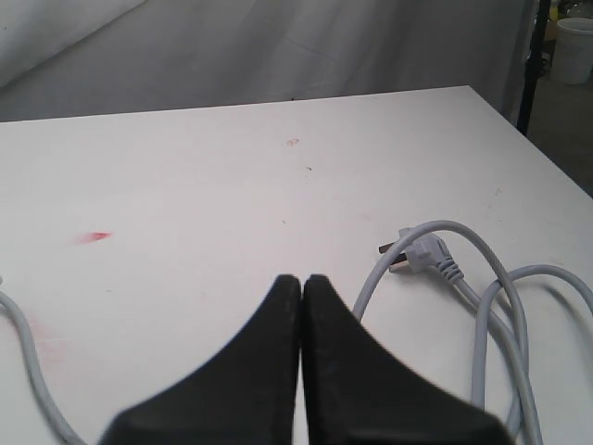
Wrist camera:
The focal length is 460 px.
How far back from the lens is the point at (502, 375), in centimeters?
29.1 centimeters.
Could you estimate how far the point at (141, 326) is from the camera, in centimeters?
33.6 centimeters.
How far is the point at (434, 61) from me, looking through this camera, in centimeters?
94.8 centimeters.
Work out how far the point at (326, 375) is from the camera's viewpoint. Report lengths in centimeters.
7.0 centimeters.
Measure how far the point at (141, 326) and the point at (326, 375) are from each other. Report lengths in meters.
0.298 meters.
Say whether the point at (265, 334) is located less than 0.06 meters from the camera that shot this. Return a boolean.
False
